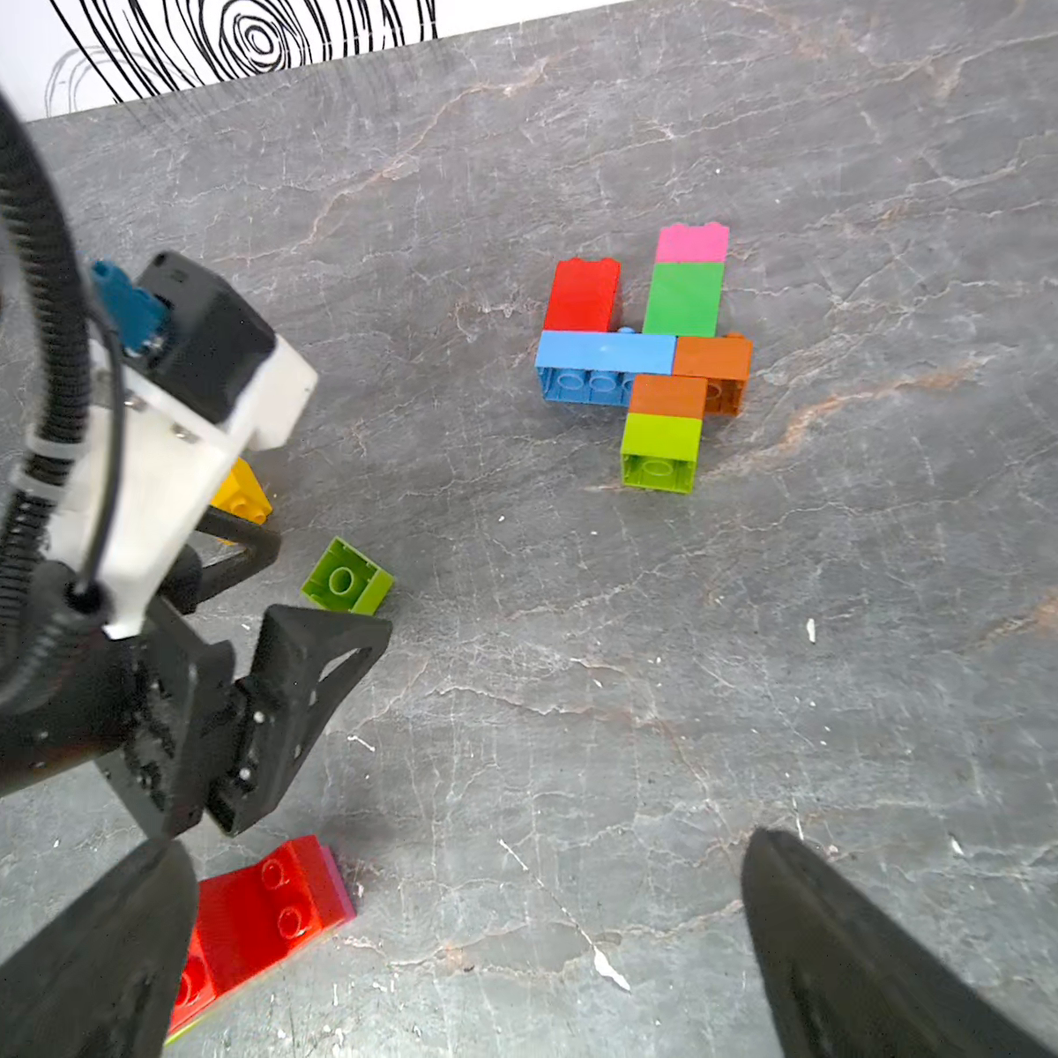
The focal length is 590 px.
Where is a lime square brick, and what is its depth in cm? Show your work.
Pixel: (346, 585)
Endpoints: (317, 564), (378, 605)
Size in pixels = sqrt((378 - 317)**2 + (605 - 564)**2) = 73 px
True size ~ 3.8 cm
Distance = focal length * true size / size in pixels = 590 * 3.8 / 73 = 30.7 cm
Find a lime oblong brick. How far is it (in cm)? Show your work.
Pixel: (664, 438)
Endpoints: (622, 447), (696, 457)
Size in pixels = sqrt((696 - 622)**2 + (457 - 447)**2) = 75 px
True size ~ 3.1 cm
Distance = focal length * true size / size in pixels = 590 * 3.1 / 75 = 24.4 cm
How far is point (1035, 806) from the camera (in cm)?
21.1
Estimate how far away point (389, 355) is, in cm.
35.5
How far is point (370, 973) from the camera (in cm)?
25.3
